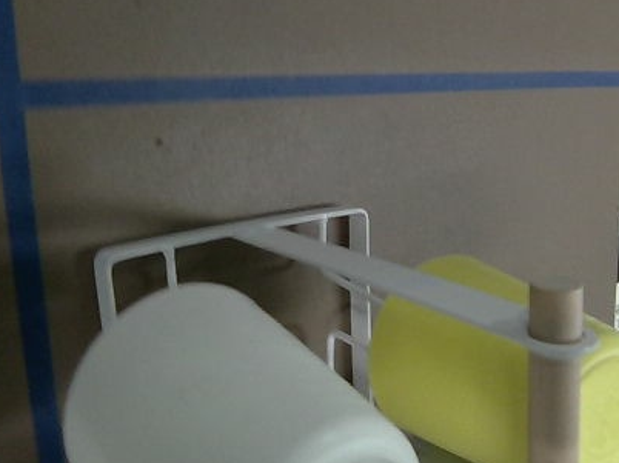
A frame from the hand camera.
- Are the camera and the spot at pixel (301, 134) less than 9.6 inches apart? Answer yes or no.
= no
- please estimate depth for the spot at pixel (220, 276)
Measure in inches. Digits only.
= 12.5
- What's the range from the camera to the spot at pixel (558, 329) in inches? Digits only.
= 7.2
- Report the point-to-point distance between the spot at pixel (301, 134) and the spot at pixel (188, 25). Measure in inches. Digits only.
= 2.9
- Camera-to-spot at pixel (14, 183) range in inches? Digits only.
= 10.4
